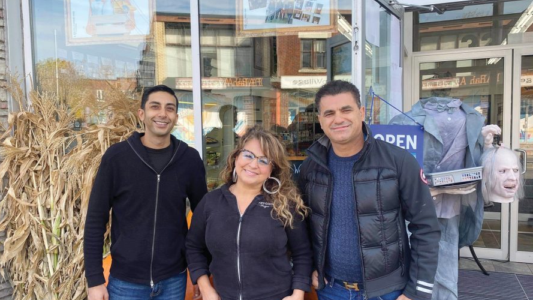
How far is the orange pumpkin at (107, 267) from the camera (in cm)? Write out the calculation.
Opposite edges: (107, 254), (107, 285)
Actual size ≈ 20.6 cm
Size in pixels = 285 − 254 = 31 px
Focal length ≈ 450 px
Distance from the camera = focal length × actual size / size in pixels = 450 × 20.6 / 31 = 299.0 cm
